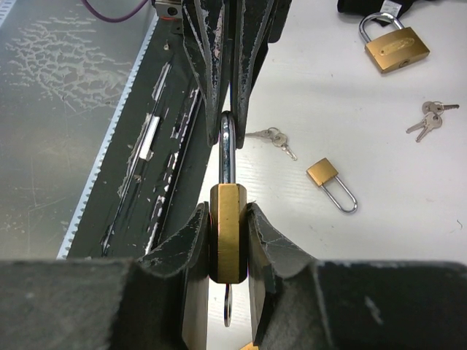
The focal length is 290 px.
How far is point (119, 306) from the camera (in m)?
0.032
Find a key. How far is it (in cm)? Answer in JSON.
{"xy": [279, 141], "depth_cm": 38.1}
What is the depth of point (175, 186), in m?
0.395
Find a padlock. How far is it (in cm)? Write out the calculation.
Location: (398, 49)
Opposite edges: (369, 54), (410, 27)
Span in the image = √((410 − 369)² + (54 − 27)²) = 49 px
Actual span ≈ 6.8 cm
Depth = focal length × actual span ÷ span in the image = 290 × 6.8 ÷ 49 = 40.2 cm
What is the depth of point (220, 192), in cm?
11.7
